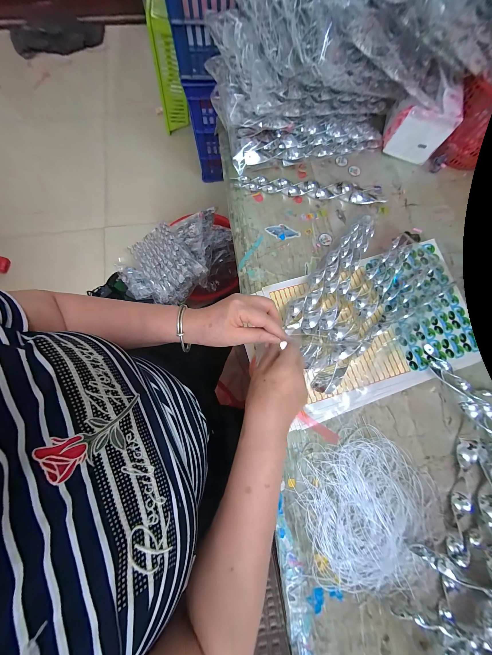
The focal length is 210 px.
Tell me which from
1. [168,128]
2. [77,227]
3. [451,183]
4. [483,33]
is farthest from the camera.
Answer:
[168,128]

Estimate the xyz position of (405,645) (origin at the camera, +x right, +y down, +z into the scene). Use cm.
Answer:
(21.0, 41.8, 27.5)

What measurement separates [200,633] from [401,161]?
76.6cm

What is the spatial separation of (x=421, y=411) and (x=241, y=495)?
1.023 ft

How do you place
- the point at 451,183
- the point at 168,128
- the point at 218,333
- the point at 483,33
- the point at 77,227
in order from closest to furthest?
the point at 218,333 → the point at 483,33 → the point at 451,183 → the point at 77,227 → the point at 168,128

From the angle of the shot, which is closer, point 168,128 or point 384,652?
point 384,652

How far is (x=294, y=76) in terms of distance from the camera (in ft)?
1.080

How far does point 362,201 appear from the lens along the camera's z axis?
40.3 cm

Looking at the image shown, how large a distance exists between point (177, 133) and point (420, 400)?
1855 mm

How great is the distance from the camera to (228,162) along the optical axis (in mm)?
441

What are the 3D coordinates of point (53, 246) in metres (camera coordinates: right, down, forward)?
(-1.089, -0.458, 1.183)

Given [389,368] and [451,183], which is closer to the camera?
[389,368]

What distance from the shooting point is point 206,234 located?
2.542 ft

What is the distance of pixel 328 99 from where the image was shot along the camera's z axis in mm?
386

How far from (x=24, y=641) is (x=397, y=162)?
0.754 meters

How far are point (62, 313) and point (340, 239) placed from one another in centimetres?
43.8

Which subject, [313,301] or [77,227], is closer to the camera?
[313,301]

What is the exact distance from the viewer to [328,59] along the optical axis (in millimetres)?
302

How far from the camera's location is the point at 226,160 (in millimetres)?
443

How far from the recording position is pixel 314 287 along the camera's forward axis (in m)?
0.361

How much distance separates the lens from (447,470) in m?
0.319

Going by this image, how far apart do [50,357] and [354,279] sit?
41.4cm

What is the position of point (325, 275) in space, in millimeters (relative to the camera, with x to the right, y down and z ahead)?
(139, -91, 366)
